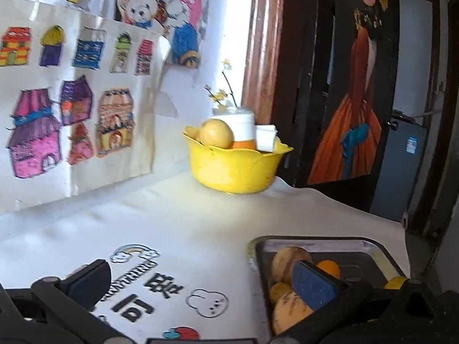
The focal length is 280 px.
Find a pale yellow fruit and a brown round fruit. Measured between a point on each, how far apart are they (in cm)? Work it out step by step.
Pale yellow fruit: at (214, 132), depth ≈ 46.0 cm
Brown round fruit: at (282, 265), depth ≈ 28.9 cm
Offset in the image plane ≈ 18.9 cm
Depth offset = 46.0 - 28.9 = 17.1 cm
Straight-line distance = √(offset in the image plane² + depth offset²) = √(18.9² + 17.1²) = 25.5 cm
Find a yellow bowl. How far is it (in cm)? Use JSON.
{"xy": [229, 171], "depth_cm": 49.1}
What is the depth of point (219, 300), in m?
0.272
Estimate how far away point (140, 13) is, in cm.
38.8
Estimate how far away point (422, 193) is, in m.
1.809
